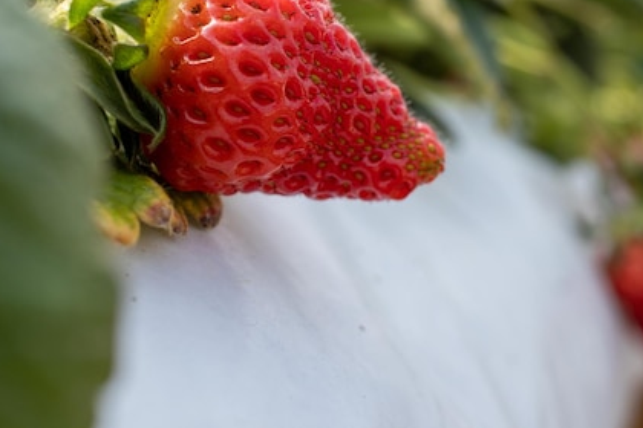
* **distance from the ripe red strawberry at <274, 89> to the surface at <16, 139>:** 6.4 cm
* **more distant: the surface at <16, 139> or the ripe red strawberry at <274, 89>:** the ripe red strawberry at <274, 89>
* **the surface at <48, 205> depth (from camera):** 13.8 cm
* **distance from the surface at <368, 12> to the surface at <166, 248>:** 16.9 cm
